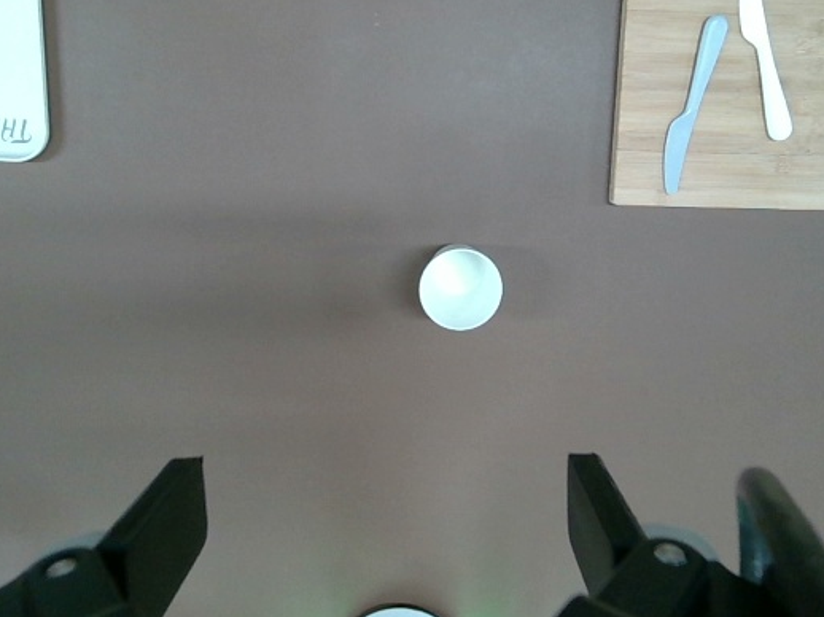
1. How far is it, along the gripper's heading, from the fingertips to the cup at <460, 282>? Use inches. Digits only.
17.2
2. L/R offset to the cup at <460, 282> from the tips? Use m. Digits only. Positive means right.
0.048
